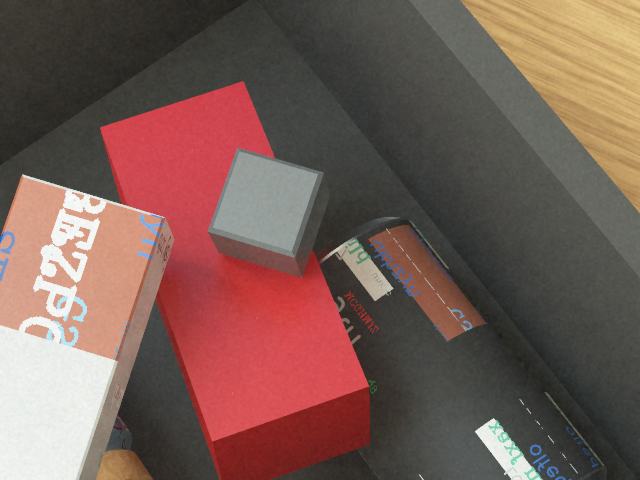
> How far is the block at pixel [234, 311] from me, looking through this camera?
A. 1038 mm B. 536 mm
B
> Depth of the spot at [399, 228] from the viewer?
A. 1099 mm B. 332 mm C. 1999 mm D. 604 mm
D
> What's the z-distance of the spot at [607, 388] from the camera?
A. 294 mm B. 1159 mm C. 148 mm D. 584 mm
D
> Compute the depth of the spot at [219, 109] in camera coordinates.
A. 571 mm B. 947 mm
A
> The spot at [590, 130] — depth?
A. 675 mm B. 1116 mm
A
> The spot at [246, 211] — depth?
A. 2029 mm B. 262 mm C. 1025 mm D. 518 mm
D
> Distance from camera to the spot at [198, 184]: does it exceed 1000 mm?
A. No B. Yes
A
